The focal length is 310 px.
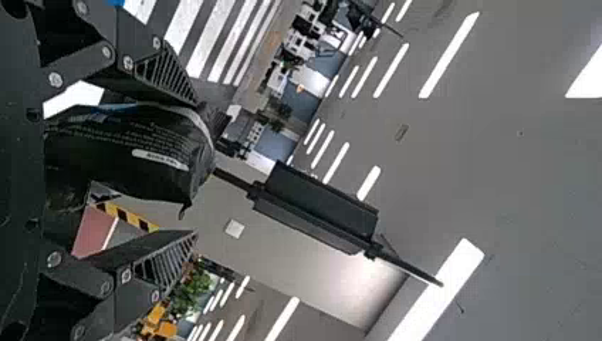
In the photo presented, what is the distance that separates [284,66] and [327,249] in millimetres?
7087

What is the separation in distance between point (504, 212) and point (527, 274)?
471mm

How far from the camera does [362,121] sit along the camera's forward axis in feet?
20.371

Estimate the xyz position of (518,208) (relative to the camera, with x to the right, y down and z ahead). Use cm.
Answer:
(139.7, 25.3, 196.1)

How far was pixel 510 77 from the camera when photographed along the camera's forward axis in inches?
104.78

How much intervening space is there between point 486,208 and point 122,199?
2.709m

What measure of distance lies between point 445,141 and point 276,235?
1.972 meters

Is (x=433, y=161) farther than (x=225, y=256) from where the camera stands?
Yes

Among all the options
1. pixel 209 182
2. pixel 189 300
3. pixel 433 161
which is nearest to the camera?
pixel 209 182

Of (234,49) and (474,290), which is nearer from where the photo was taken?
(474,290)

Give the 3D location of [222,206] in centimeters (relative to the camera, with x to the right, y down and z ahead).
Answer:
(-62.1, 29.6, 239.8)

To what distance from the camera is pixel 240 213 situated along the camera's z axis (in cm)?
241.6

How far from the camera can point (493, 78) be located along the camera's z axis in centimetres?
287.3

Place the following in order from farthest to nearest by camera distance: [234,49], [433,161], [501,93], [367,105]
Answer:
[367,105] → [234,49] → [433,161] → [501,93]

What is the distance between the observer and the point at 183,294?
8.478 meters

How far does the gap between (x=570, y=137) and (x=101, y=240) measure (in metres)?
3.996

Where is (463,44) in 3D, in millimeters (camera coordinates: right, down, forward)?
(2003, -1539, 3776)

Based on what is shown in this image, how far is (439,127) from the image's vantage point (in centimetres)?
336.1

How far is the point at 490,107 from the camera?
271.7cm

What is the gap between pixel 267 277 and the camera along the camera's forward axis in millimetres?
2536

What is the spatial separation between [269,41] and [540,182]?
5804 mm

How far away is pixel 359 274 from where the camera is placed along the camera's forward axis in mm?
2576

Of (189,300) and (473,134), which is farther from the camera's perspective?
(189,300)
